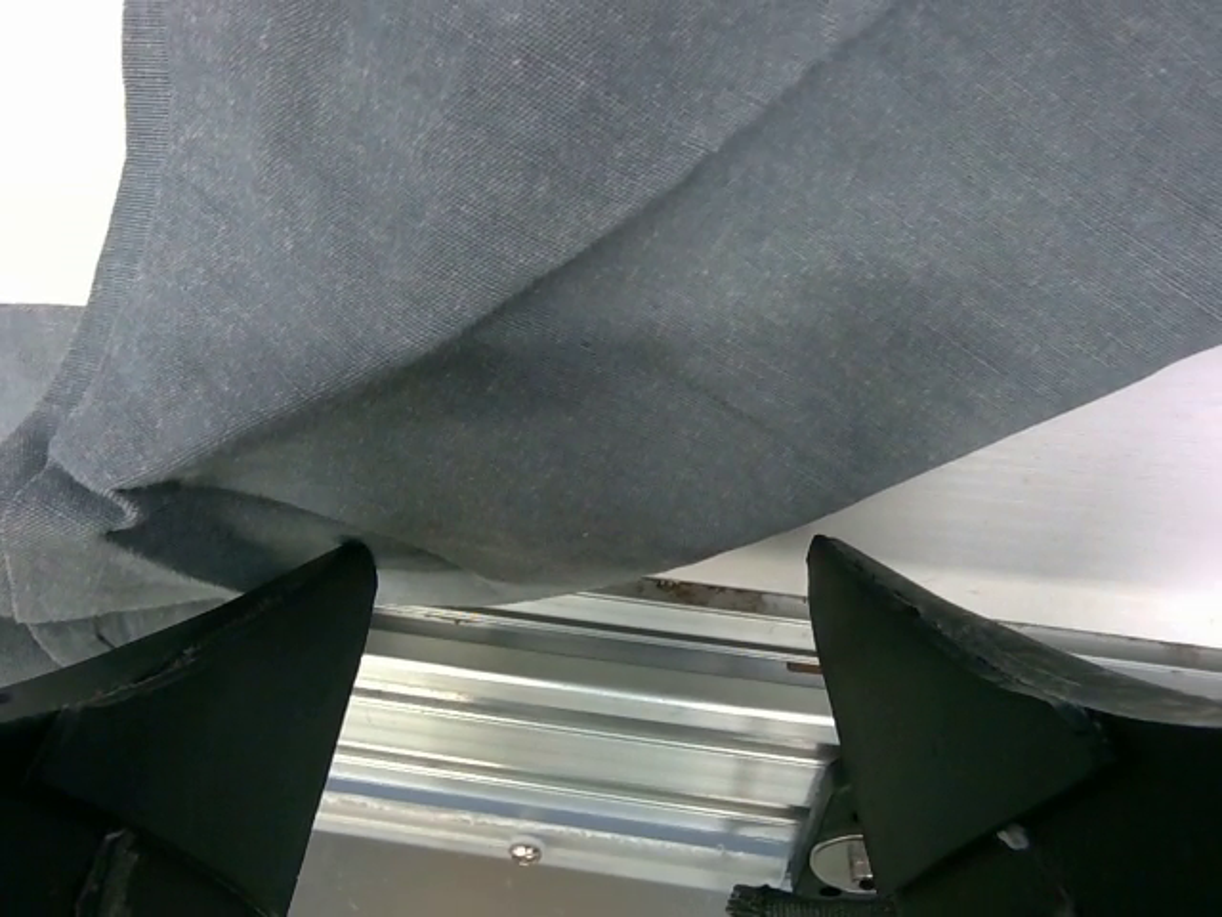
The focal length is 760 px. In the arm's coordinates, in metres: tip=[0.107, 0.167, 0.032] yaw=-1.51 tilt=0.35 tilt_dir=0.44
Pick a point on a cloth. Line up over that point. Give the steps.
Cloth: pixel (503, 392)
Going straight down, the gripper lands at: (589, 556)
Error right in the image ≈ -0.013 m
Error up in the image ≈ 0.038 m
Image right, in the arm's axes = (cos(yaw), sin(yaw)) = (cos(-1.51), sin(-1.51)) = (0.061, -0.998)
Image up, in the arm's axes = (-sin(yaw), cos(yaw)) = (0.998, 0.061)
Move = error right × image right + error up × image up = -0.013 × (0.061, -0.998) + 0.038 × (0.998, 0.061) = (0.037, 0.015) m
Target = tip + move = (0.107, 0.167) + (0.037, 0.015) = (0.144, 0.182) m
Length of the move = √(0.037² + 0.015²) = 0.040 m
Lined up before the move (within 0.02 m)? 0.040 ≥ 0.02, so no
